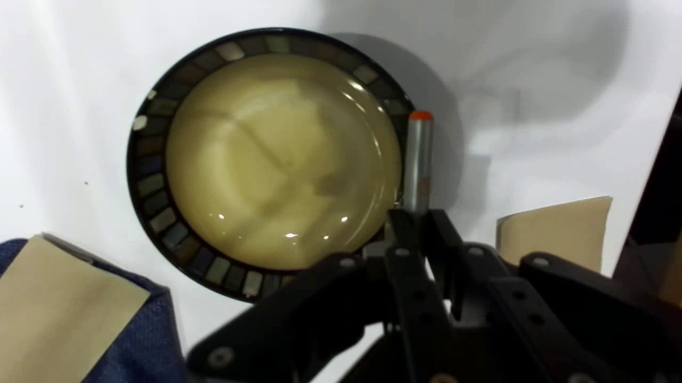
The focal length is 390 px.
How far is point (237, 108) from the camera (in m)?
0.28
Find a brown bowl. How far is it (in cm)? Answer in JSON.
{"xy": [250, 165], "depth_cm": 30.3}
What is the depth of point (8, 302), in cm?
32.2
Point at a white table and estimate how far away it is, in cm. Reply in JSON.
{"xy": [58, 100], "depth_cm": 27.9}
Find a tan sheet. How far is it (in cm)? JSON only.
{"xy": [560, 234], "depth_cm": 36.4}
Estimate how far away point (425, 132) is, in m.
0.16
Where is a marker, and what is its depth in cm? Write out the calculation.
Location: (419, 159)
Opposite edges: (414, 212), (422, 111)
Span in pixels = √((422 - 414)² + (212 - 111)²) = 101 px
Actual span ≈ 4.2 cm
Distance = focal length × actual span / span in pixels = 390 × 4.2 / 101 = 16.2 cm
